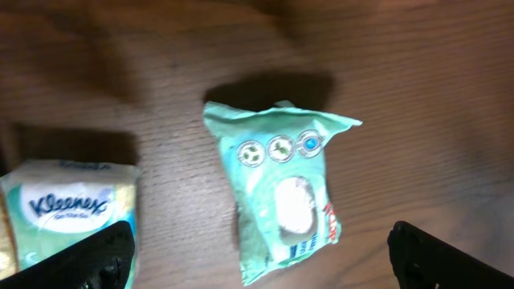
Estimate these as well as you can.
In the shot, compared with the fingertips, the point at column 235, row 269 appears lower.
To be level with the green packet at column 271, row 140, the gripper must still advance 4.2 centimetres.
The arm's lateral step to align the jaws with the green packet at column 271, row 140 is 0.7 centimetres right.
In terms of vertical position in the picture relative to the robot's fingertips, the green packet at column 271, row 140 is further up.
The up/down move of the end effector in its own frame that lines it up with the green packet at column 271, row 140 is 1.9 centimetres up.
